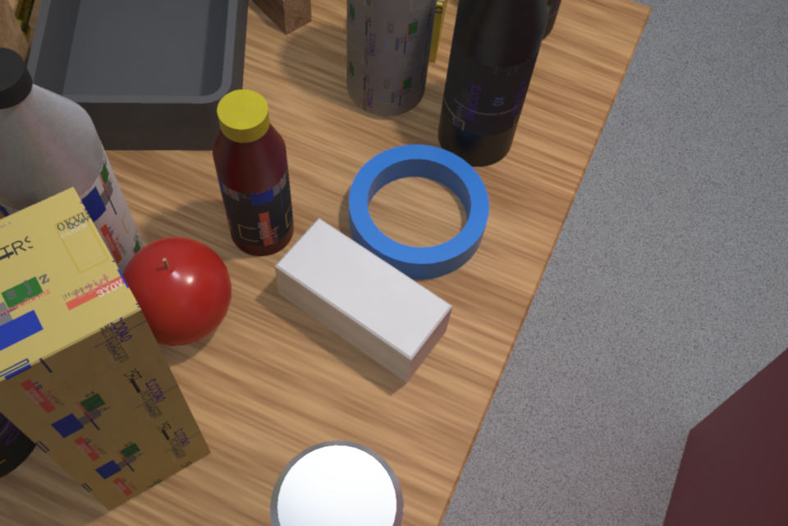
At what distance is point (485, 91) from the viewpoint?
0.59m

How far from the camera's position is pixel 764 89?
180.2 cm

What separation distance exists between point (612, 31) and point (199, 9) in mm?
357

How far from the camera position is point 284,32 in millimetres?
719

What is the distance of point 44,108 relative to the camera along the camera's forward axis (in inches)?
18.03

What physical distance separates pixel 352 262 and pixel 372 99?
15.7 centimetres

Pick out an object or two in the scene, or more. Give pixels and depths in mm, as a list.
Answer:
- bottle [253, 175]: 530 mm
- box [85, 357]: 363 mm

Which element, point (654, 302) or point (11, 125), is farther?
point (654, 302)

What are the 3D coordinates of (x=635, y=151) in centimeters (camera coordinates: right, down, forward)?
(48.5, -22.3, 170.7)

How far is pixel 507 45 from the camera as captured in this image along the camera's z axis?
0.55 metres

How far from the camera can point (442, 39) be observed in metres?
0.73

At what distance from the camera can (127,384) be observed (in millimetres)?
405

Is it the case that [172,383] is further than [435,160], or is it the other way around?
[435,160]

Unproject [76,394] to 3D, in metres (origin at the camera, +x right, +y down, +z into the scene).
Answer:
(-0.144, 0.060, 0.385)

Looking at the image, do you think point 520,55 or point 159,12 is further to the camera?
point 159,12

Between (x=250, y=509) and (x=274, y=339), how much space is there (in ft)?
0.38

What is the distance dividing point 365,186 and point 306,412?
0.559 feet

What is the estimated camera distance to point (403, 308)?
555mm
